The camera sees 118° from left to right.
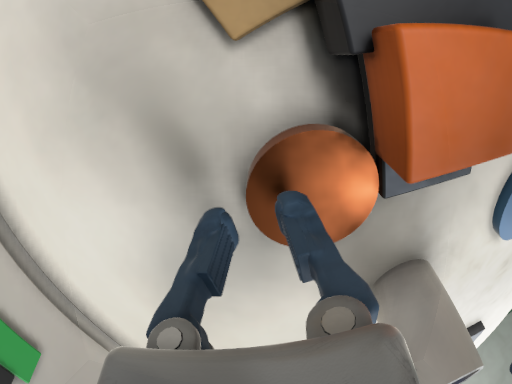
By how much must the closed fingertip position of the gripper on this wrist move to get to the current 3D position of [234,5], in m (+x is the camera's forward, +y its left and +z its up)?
(-0.038, 0.009, 0.093)

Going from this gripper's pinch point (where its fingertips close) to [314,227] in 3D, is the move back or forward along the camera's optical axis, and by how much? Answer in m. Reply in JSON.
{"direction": "back", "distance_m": 0.027}

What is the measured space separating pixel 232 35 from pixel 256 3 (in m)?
0.018

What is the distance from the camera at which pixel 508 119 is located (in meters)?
0.065

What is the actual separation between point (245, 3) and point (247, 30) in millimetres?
13

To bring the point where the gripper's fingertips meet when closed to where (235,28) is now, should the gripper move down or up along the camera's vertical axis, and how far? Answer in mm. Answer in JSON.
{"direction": "up", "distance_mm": 84}

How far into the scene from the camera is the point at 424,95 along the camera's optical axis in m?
0.065

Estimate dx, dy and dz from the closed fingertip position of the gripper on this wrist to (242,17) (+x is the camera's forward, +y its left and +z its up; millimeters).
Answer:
(-35, 6, 88)

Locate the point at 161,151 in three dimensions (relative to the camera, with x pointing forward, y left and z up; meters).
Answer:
(0.132, 0.054, 0.023)

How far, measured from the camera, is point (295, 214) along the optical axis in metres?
0.102

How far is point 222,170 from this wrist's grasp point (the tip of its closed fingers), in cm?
3.6

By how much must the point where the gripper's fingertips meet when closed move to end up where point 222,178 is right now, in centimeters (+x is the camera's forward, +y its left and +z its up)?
(1.9, 1.9, 2.1)

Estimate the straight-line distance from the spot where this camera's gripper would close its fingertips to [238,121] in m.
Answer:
0.051

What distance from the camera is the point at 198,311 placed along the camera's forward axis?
0.272ft

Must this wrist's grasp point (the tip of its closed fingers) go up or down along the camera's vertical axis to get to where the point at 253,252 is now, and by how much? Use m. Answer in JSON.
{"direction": "down", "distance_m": 0.029}

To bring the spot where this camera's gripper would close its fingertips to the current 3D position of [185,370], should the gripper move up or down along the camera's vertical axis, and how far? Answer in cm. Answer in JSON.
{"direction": "down", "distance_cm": 2.4}

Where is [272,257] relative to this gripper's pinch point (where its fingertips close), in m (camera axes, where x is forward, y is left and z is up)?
(0.050, -0.012, -0.034)

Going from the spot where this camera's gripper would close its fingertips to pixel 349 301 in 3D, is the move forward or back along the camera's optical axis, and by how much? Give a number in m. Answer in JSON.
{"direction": "back", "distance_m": 0.061}

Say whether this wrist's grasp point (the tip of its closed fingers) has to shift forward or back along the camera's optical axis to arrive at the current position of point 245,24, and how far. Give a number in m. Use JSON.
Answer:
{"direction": "back", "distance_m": 0.033}

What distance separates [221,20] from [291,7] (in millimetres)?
31
